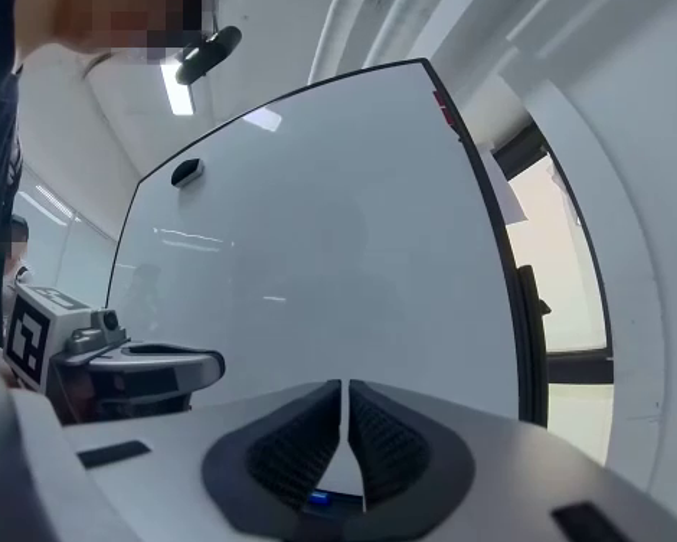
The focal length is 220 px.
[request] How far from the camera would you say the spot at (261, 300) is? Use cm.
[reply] 37.0cm
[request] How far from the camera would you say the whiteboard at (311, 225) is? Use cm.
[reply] 37.6cm
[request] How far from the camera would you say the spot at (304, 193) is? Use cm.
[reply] 40.0cm
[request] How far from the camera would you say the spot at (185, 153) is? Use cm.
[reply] 64.9cm
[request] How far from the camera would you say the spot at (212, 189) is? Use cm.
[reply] 51.1cm
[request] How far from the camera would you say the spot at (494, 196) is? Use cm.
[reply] 28.2cm
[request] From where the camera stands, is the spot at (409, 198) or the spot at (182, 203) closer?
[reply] the spot at (409, 198)
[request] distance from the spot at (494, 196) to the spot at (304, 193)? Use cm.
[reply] 32.8cm
